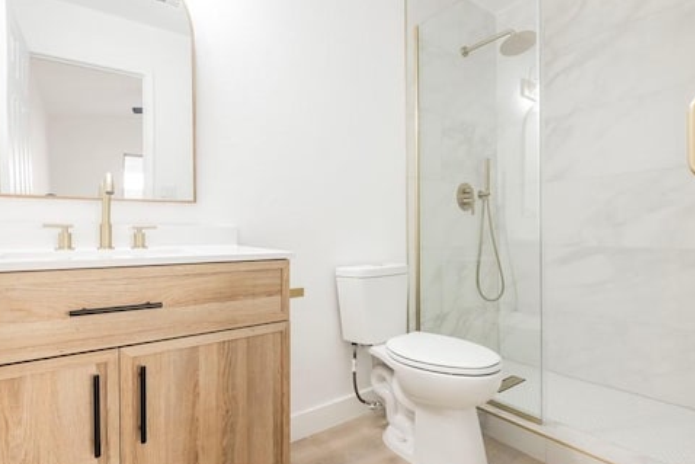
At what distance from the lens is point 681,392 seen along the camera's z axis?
6.10 ft

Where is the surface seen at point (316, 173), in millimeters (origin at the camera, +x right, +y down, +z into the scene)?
(-146, -263, 1833)

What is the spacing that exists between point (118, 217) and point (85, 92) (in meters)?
0.42

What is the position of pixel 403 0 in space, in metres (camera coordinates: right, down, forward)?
(0.29, -1.22, 2.17)

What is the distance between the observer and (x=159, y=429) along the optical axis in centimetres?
96

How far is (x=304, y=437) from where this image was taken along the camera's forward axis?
1777 millimetres

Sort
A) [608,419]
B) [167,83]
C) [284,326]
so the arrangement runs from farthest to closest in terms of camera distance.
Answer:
[608,419], [167,83], [284,326]

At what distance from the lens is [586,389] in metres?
2.05

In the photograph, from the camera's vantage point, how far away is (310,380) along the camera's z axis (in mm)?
1814

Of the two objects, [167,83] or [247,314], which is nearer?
[247,314]

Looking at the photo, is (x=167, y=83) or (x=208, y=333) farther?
(x=167, y=83)

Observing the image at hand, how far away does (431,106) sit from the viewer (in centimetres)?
218

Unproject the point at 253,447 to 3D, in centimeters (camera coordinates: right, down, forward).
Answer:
(-26, 60, 111)

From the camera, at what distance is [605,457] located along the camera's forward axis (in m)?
1.44

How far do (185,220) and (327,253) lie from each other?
2.16 ft

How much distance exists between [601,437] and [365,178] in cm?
145

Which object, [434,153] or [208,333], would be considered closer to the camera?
[208,333]

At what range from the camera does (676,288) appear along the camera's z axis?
1885 mm

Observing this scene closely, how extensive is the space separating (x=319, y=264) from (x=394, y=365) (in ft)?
1.82

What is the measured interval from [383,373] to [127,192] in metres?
1.34

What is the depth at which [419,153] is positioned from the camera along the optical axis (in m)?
2.19

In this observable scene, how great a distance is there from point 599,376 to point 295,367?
155 cm

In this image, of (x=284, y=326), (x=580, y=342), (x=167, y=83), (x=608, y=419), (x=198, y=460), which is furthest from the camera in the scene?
(x=580, y=342)
